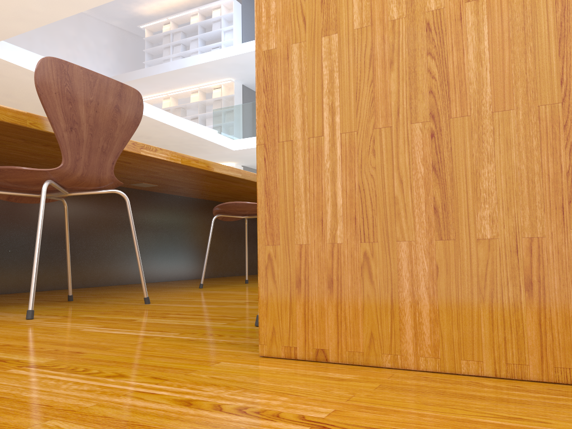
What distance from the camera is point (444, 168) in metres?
0.61

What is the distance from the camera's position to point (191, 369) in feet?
2.12

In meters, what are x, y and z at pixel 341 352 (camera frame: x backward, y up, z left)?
(-0.66, -0.18, -0.07)

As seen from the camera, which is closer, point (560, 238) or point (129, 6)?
point (560, 238)

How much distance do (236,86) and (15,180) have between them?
10.9 metres

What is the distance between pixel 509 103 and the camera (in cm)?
58

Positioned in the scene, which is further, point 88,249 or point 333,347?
point 88,249

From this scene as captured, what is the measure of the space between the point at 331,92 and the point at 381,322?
0.32 meters

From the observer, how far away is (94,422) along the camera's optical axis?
0.44 metres

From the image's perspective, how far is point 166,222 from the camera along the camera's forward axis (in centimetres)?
315

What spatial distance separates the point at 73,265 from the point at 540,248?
2394mm

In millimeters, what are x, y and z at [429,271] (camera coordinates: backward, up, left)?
(-613, -71, -177)

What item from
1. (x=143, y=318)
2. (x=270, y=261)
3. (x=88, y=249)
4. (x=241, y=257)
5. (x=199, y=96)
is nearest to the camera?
(x=270, y=261)

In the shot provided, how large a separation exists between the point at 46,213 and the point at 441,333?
7.36 feet

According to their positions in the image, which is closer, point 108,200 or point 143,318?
point 143,318

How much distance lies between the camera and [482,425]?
16.4 inches

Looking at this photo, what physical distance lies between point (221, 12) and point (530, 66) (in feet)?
41.3

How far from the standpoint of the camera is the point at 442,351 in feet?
1.96

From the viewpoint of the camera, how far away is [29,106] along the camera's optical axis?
7.92 meters

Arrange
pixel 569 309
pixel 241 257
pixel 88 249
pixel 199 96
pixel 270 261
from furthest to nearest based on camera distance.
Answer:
pixel 199 96 → pixel 241 257 → pixel 88 249 → pixel 270 261 → pixel 569 309

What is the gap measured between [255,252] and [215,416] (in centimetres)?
364

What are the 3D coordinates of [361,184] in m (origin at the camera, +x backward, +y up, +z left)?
(-0.66, 0.04, -0.10)

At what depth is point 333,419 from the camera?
0.44 meters
